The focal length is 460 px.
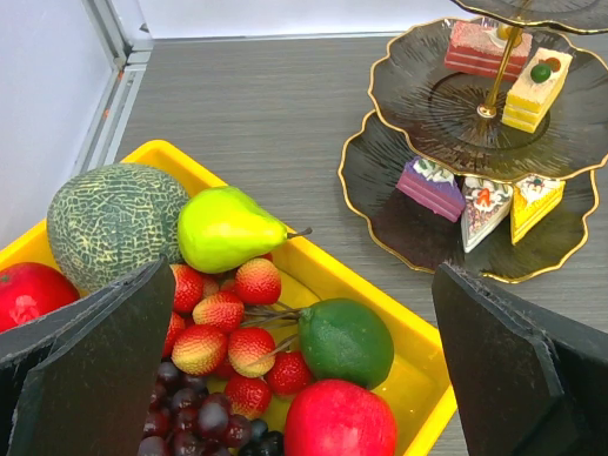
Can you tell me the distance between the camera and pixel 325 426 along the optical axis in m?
0.30

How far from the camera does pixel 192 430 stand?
295 mm

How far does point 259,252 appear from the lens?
35.9 cm

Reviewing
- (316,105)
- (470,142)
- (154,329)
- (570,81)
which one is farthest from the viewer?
(316,105)

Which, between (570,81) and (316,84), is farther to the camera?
(316,84)

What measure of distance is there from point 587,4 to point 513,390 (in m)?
0.26

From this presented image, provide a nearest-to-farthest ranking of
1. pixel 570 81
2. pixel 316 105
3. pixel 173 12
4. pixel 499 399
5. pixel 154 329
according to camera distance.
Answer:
1. pixel 499 399
2. pixel 154 329
3. pixel 570 81
4. pixel 316 105
5. pixel 173 12

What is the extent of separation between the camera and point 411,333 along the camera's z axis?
1.149ft

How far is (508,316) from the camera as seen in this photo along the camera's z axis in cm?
9.7

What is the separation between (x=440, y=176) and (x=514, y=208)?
0.07 m

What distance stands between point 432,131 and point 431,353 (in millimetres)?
170

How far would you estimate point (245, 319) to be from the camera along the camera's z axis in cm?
37.9

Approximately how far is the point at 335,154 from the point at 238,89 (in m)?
0.17

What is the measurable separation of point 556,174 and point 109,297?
0.32 m

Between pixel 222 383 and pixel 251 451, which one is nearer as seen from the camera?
pixel 251 451

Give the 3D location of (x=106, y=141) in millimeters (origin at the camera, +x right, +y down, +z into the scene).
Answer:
(-250, -110, 586)

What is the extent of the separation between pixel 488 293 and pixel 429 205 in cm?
36.0

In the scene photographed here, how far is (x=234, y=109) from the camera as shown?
572 millimetres

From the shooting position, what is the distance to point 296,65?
61.0 centimetres

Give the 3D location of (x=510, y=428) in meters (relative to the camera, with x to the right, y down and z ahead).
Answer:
(0.043, 0.042, 0.095)

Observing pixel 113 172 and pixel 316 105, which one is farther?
pixel 316 105

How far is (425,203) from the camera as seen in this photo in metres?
0.47

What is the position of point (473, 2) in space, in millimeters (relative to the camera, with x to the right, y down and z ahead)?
(96, -127, 254)
